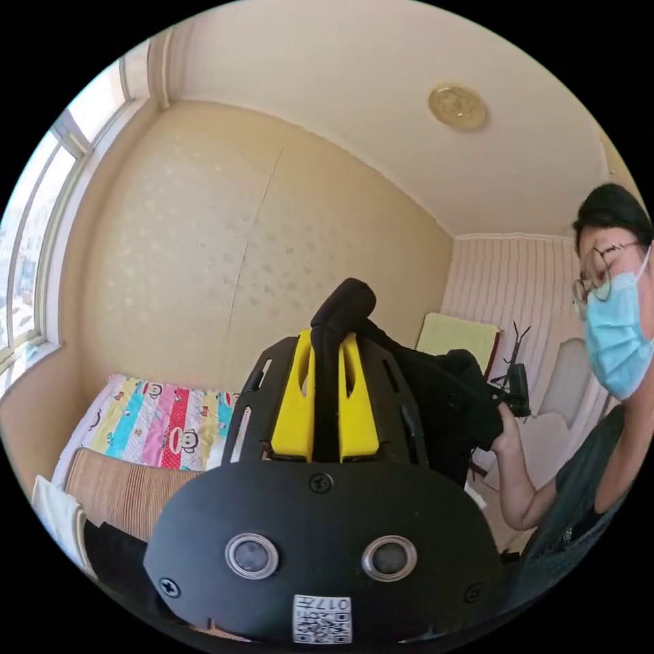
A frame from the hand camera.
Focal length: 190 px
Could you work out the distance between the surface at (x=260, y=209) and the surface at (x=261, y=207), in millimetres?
approx 19 mm
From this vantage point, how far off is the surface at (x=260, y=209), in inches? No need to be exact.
49 in.
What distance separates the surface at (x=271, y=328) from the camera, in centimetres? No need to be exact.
Somewhere near 149 cm.
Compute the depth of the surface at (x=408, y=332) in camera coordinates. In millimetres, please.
The depth is 2304 mm.
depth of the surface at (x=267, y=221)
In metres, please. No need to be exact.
I'd estimate 1.30 m.
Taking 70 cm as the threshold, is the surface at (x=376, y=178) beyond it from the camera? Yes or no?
Yes
